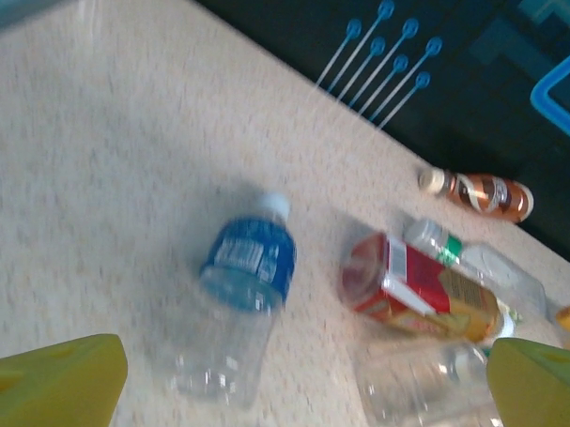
**Question:** If the image is split into two equal columns numbered 0 and 1 from the left, which holds the red-and-yellow labelled bottle seen at x=423, y=292, column 0 or column 1?
**Answer:** column 1

**Question:** Panning which way, left or right, would be sensible if you want the red-and-yellow labelled bottle seen at x=423, y=292 centred in the shot?
**Answer:** right

